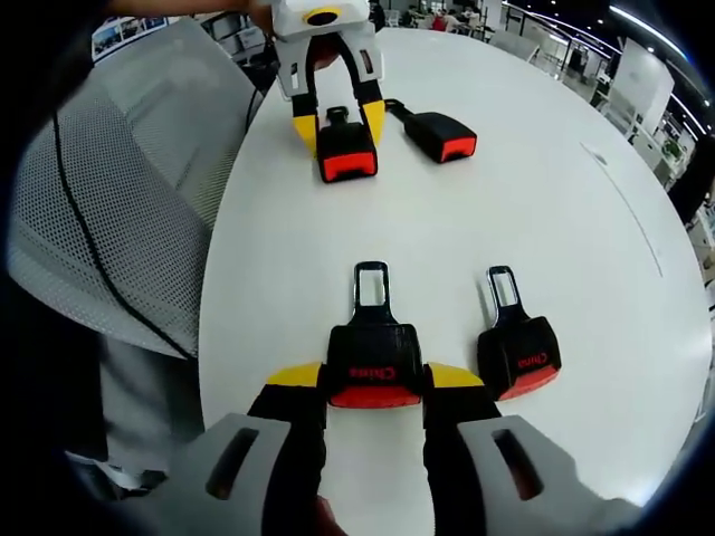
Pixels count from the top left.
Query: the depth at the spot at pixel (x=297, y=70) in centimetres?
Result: 15.5 cm
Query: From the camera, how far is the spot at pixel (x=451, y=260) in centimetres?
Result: 17.1 cm
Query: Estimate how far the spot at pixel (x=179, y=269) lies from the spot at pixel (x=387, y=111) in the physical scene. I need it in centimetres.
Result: 32.0 cm
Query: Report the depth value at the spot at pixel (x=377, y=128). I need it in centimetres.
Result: 20.3 cm
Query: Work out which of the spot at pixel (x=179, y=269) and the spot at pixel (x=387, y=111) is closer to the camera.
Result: the spot at pixel (x=179, y=269)
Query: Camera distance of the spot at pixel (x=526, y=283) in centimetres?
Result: 16.1 cm
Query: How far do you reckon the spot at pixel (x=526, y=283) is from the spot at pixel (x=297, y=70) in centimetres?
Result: 27.2 cm
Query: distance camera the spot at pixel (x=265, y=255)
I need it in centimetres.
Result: 17.8 cm
